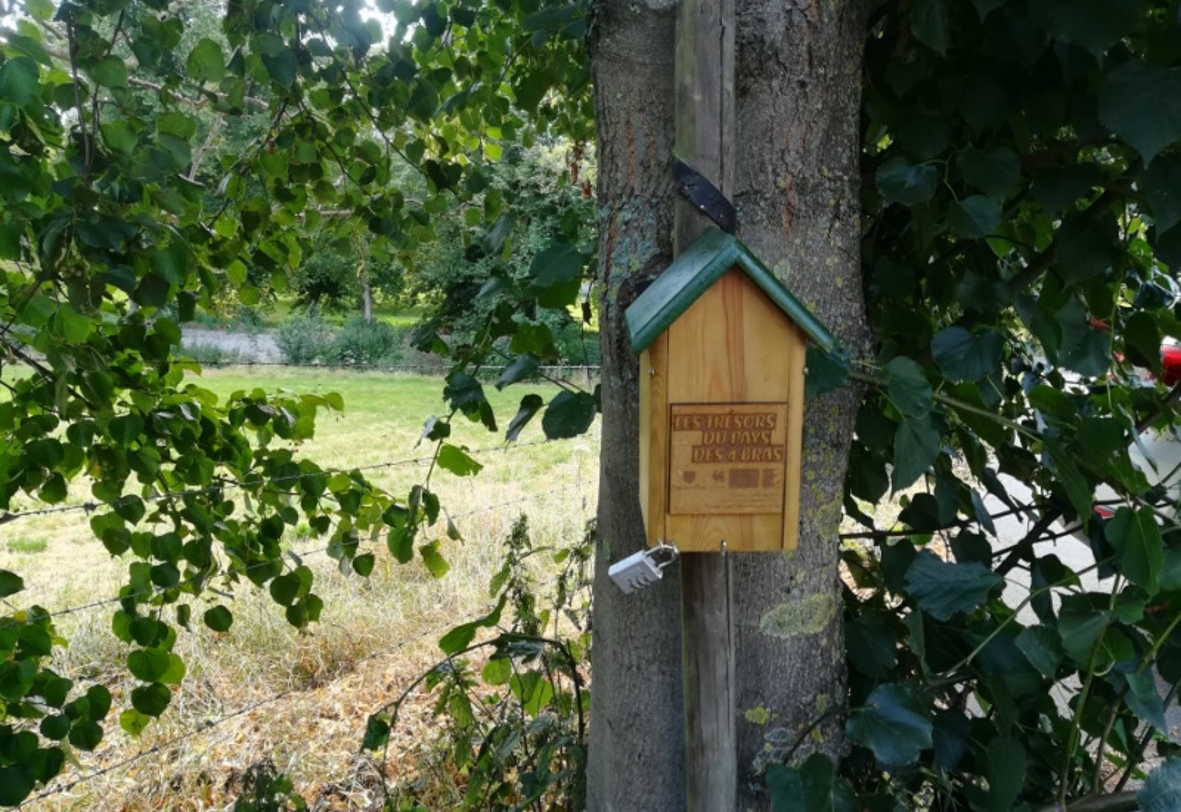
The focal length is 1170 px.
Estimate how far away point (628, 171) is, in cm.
109.9
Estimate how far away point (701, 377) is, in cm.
98.1
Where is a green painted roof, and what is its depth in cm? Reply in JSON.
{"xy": [701, 279], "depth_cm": 93.6}
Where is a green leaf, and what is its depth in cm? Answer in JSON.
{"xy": [948, 585], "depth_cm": 111.0}
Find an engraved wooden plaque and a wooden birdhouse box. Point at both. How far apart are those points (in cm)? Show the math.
Engraved wooden plaque: at (727, 458), depth ≈ 99.8 cm
Wooden birdhouse box: at (721, 400), depth ≈ 98.8 cm
Gap across the image ≈ 5.0 cm
Depth gap = 99.8 - 98.8 = 1.0 cm
Straight-line distance = √(gap across the image² + depth gap²) = √(5.0² + 1.0²) = 5.1 cm
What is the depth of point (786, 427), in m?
1.00
